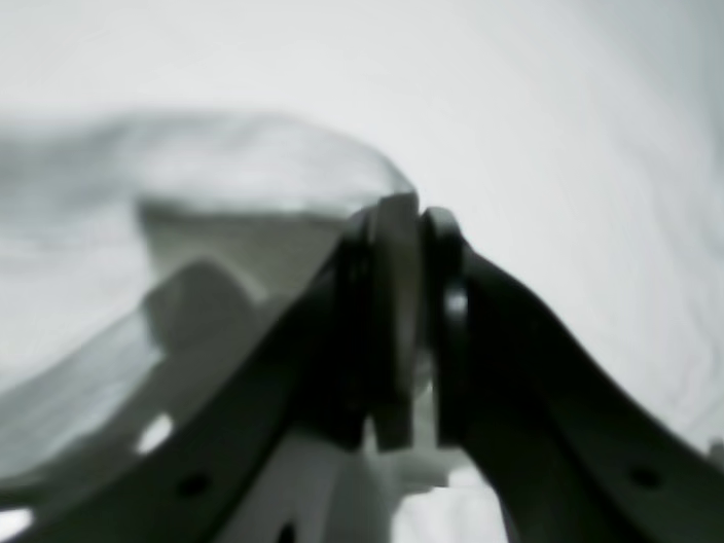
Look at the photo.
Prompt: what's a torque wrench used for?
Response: it's used to tighten bolts or nuts to a set torque.

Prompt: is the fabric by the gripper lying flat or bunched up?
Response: bunched up

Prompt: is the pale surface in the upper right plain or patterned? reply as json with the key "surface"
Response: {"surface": "plain"}

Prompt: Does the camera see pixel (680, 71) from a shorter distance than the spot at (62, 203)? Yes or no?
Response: no

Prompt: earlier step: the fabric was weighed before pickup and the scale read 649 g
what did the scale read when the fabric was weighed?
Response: the scale read 649 g.

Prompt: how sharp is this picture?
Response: quite blurry

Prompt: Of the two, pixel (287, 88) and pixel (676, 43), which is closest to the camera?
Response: Pixel (287, 88).

